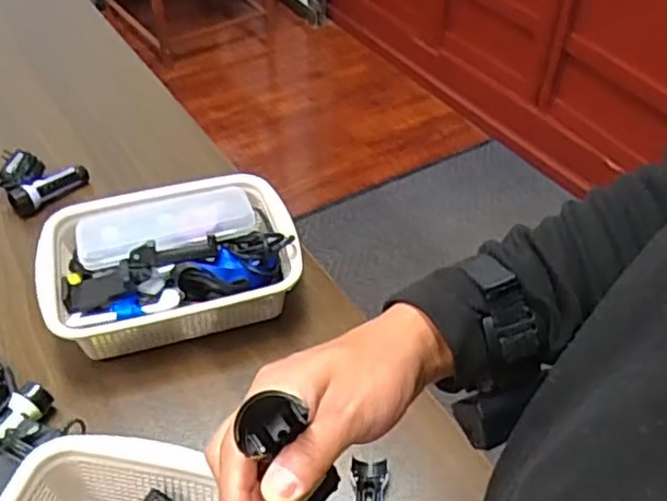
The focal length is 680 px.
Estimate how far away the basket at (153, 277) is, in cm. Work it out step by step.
Edge pixels: (36, 294), (300, 242)
Physical size ≈ 29.8 cm
Size in pixels = √((300 - 36)² + (294 - 242)²) = 269 px
Distance = focal length × physical size / size in pixels = 680 × 29.8 / 269 = 75.3 cm
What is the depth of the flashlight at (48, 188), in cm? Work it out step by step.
Edge pixels: (12, 206), (89, 172)
Physical size ≈ 11.1 cm
Size in pixels = √((89 - 12)² + (206 - 172)²) = 84 px
Distance = focal length × physical size / size in pixels = 680 × 11.1 / 84 = 89.9 cm
